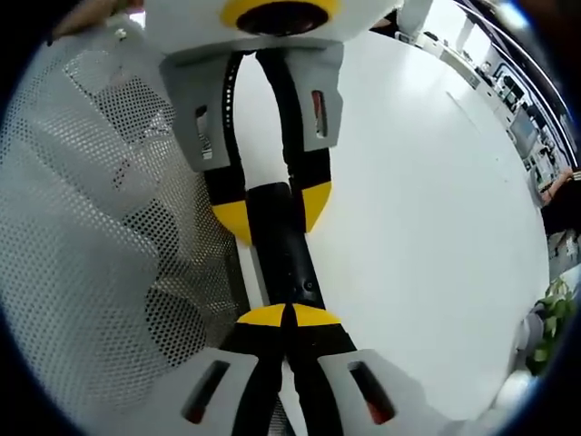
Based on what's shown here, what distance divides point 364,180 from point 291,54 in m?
0.140

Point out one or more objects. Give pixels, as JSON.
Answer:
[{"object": "perforated white garment", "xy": [82, 236]}]

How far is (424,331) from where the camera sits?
0.415 feet

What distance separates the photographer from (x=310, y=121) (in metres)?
0.092

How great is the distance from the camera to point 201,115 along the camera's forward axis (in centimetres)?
7.5

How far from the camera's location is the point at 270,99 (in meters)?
0.212

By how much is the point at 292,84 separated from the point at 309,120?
0.021m

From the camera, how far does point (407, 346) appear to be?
0.122 meters

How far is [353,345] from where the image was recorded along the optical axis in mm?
61

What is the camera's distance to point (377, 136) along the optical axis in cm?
19.9

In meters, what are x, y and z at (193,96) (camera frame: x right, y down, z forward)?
(-0.041, -0.053, 0.065)

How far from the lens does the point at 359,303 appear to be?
0.451ft

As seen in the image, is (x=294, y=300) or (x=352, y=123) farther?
(x=352, y=123)

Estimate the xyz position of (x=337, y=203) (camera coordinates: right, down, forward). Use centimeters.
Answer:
(4.4, -1.3, 16.6)

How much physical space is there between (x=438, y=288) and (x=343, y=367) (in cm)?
16.7

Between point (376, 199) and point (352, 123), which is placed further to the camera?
point (352, 123)

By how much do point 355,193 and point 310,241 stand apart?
0.064 m

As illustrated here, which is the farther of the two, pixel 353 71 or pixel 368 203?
pixel 353 71
